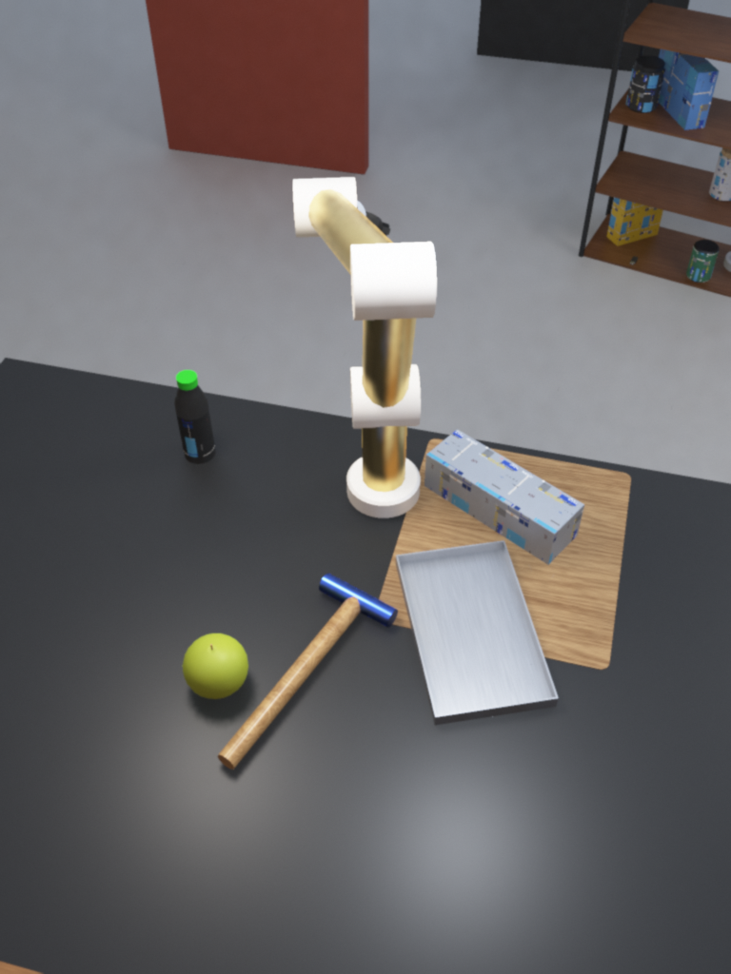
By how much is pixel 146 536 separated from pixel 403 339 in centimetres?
51.0

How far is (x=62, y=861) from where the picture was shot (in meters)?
1.121

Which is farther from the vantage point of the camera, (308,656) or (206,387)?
(206,387)

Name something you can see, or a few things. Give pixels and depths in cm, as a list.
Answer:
- bottle (193, 418): 147.4 cm
- box (503, 496): 140.1 cm

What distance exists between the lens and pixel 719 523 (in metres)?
1.457

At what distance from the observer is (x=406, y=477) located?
1471mm

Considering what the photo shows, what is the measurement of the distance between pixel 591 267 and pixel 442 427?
87.5 centimetres

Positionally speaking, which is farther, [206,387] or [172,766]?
[206,387]

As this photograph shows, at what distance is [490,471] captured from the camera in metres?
1.433

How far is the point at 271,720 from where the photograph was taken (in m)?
1.224

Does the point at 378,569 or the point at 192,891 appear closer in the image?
the point at 192,891

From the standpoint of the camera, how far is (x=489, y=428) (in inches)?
103.53

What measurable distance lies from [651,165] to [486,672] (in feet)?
7.560

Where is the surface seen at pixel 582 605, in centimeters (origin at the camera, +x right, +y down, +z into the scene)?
(29.3, 16.0, 135.7)

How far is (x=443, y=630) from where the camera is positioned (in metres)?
1.326

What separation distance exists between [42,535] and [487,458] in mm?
653

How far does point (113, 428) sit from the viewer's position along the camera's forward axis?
1.597 m

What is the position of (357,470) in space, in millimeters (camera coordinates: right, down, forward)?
(-12, -25, 1482)
